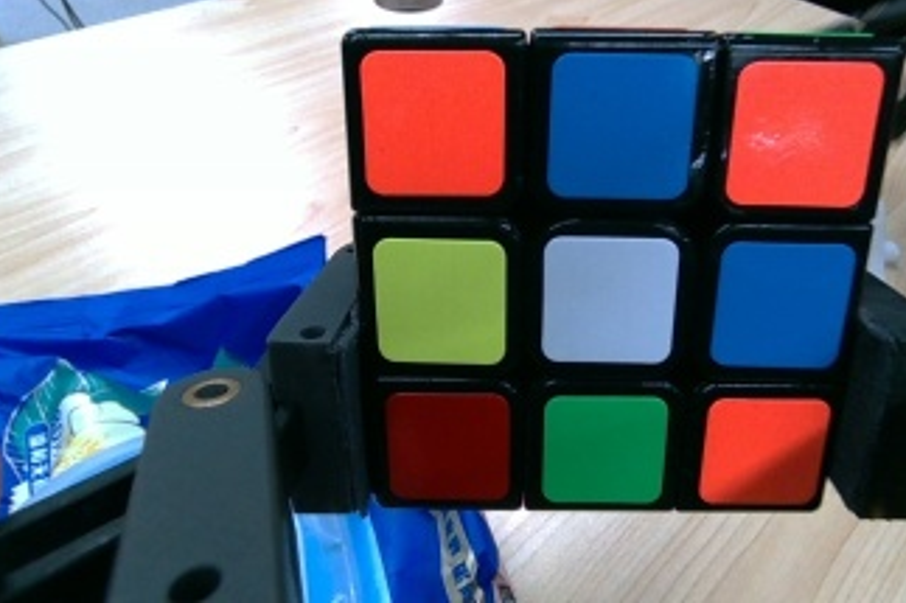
How wide is the puzzle cube near (618,267) from the gripper's point of view in mm? Leave out the unit. 63
please estimate depth for the blue snack bag near (136,351)
(Unit: mm) Leave out the unit. 187
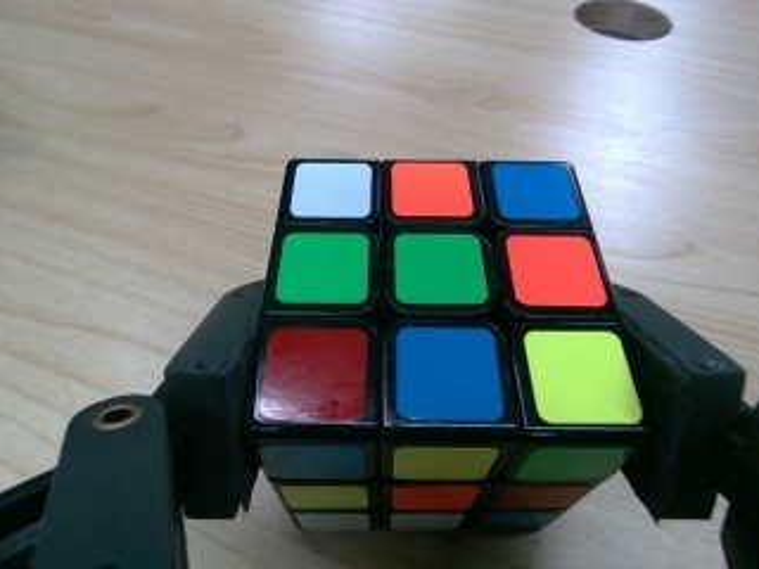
How wide is the cube near (442,285) from the gripper's point of view in mm? Leave out the unit. 50
please estimate depth for the cube near (442,285)
(Unit: mm) Leave out the unit. 75
